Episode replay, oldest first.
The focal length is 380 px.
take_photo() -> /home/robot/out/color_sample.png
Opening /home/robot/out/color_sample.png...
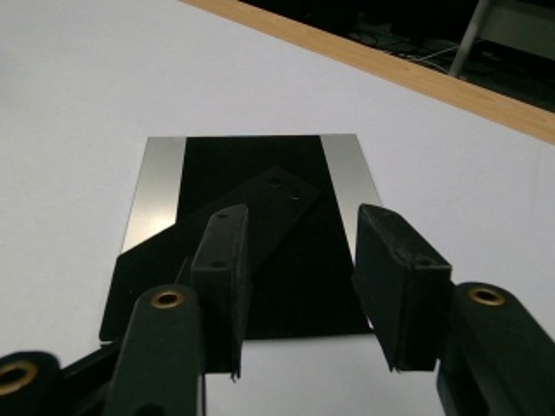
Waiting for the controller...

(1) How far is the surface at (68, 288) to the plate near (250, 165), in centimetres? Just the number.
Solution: 14
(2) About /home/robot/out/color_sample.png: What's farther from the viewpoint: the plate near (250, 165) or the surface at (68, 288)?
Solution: plate near (250, 165)
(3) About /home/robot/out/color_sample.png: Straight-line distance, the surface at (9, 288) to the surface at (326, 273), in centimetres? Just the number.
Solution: 17
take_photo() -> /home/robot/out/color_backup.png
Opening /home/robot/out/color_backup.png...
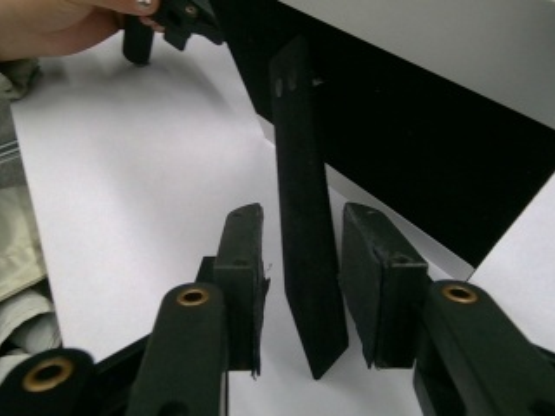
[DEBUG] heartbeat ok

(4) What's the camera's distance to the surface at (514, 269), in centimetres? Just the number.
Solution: 20
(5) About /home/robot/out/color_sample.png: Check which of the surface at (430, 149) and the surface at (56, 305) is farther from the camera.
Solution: surface at (430, 149)
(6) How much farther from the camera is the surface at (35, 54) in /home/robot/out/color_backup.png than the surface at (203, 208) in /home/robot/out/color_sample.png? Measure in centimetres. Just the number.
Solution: 5
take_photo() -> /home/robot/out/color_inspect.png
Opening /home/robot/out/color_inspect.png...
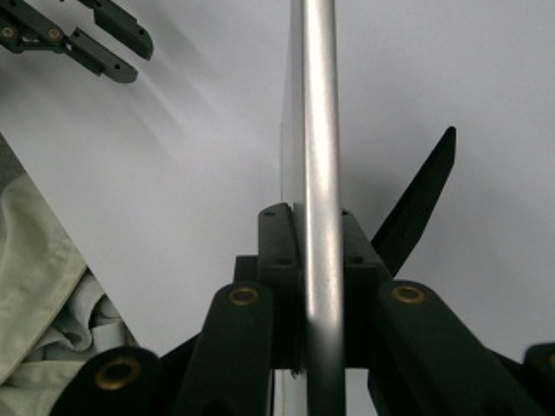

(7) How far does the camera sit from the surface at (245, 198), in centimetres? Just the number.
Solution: 26
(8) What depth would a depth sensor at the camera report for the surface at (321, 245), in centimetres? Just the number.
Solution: 7
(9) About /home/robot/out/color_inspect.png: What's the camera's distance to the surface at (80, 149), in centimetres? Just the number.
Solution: 30
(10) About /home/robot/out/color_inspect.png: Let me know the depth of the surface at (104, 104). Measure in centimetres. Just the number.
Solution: 30
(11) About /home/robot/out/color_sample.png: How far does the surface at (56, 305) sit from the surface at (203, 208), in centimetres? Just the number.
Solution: 9
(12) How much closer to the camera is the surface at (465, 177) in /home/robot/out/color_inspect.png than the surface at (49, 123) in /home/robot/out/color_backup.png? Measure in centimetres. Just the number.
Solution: 6
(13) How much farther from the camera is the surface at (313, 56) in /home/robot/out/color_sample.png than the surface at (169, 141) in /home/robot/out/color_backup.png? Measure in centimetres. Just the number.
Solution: 11
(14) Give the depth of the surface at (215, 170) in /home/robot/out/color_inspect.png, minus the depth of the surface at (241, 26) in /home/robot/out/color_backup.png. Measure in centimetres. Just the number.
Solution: 9
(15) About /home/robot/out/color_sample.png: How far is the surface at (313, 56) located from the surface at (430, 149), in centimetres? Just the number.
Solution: 17
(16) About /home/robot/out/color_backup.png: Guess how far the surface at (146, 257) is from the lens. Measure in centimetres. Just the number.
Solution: 22
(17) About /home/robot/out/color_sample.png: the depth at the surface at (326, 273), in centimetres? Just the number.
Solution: 21
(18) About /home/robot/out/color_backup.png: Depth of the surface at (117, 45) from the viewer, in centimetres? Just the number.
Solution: 36
